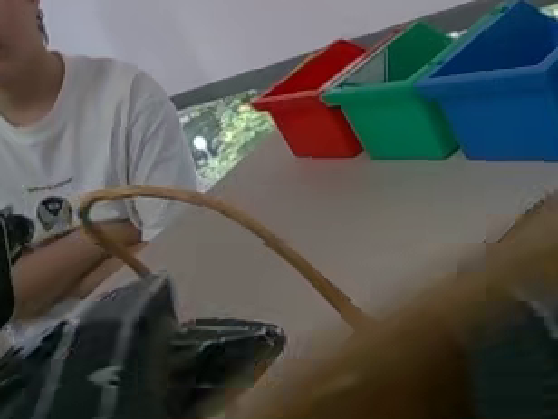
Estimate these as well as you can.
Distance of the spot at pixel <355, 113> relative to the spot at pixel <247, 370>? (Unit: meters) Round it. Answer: Estimated: 0.48 m.
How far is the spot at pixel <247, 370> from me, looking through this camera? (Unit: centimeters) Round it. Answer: Approximately 23 cm.
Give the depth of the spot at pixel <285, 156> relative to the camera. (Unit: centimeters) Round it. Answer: The depth is 81 cm.
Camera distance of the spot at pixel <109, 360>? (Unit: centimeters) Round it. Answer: 8 cm from the camera.
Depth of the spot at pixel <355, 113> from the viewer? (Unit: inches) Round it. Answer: The spot at pixel <355, 113> sits about 27 in away.
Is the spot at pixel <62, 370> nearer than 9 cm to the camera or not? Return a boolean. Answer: true
